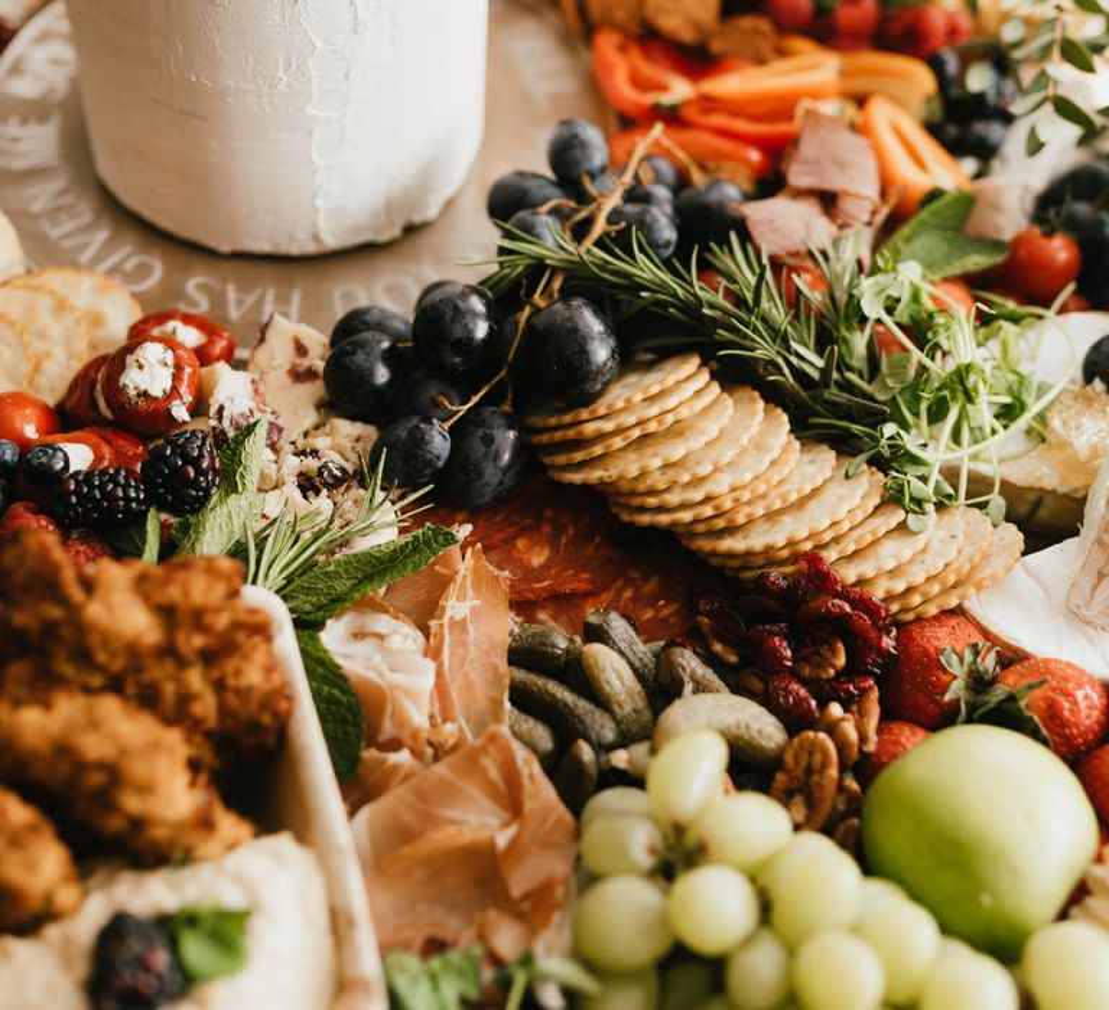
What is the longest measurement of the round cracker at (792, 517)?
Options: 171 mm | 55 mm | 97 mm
55 mm
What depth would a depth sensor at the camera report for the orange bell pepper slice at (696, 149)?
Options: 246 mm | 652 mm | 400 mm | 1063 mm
652 mm
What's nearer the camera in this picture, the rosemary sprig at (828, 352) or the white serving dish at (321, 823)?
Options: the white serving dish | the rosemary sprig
the white serving dish
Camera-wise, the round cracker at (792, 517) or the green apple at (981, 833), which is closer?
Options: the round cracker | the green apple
the green apple
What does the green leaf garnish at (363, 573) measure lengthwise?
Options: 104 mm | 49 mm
49 mm
